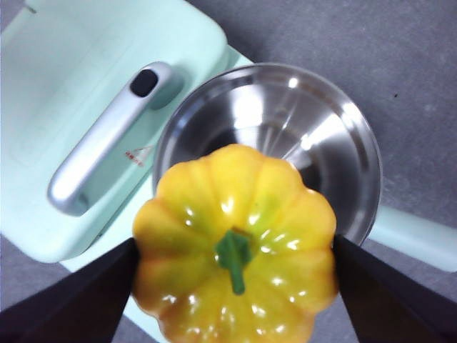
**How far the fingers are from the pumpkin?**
approximately 0.8 inches

